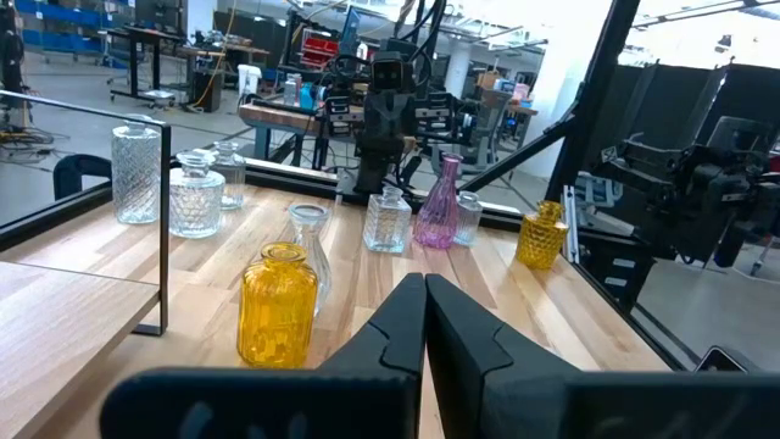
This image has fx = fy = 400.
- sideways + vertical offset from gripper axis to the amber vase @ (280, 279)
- 3.8 in to the left / 3.5 in down
